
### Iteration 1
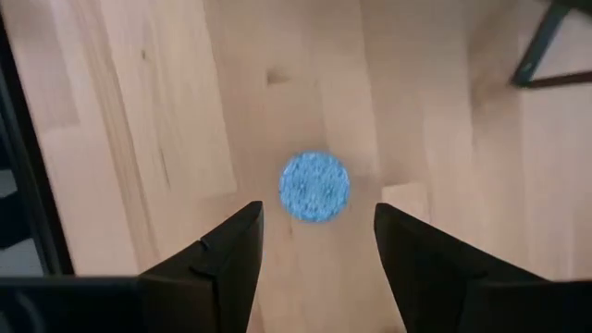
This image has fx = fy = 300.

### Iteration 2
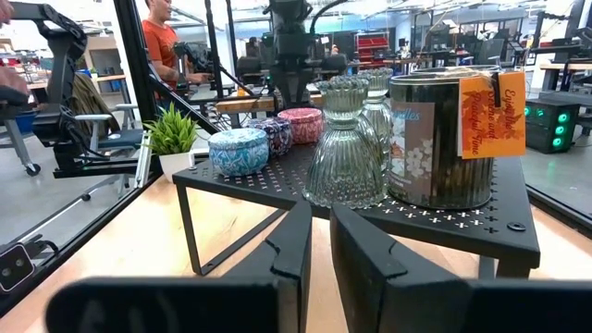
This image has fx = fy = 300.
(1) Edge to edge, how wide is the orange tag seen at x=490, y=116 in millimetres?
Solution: Around 38 millimetres
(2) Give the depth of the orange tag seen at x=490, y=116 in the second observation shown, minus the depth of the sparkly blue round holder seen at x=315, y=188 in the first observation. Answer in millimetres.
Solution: -76 millimetres
